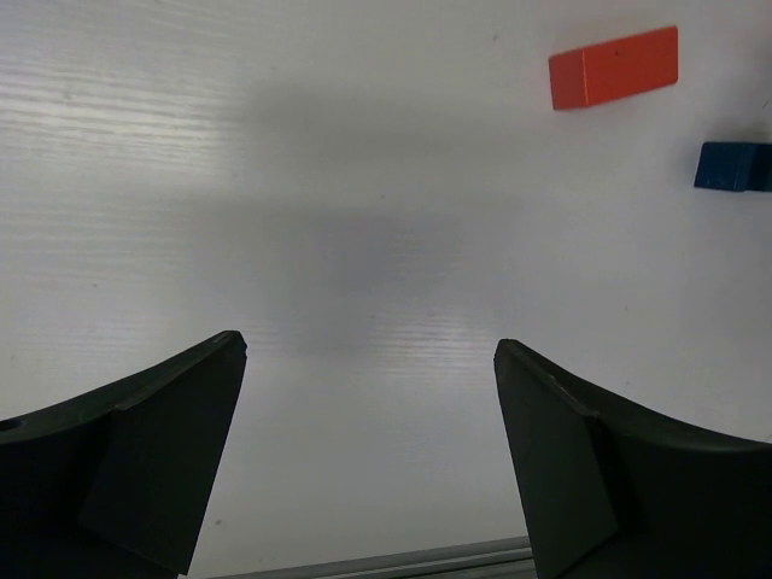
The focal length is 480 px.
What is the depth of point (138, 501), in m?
0.089
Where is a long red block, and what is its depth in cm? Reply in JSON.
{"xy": [623, 66], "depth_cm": 24.8}
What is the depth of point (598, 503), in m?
0.077
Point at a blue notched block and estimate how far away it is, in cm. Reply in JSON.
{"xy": [730, 165], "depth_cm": 29.4}
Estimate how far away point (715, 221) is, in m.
0.331
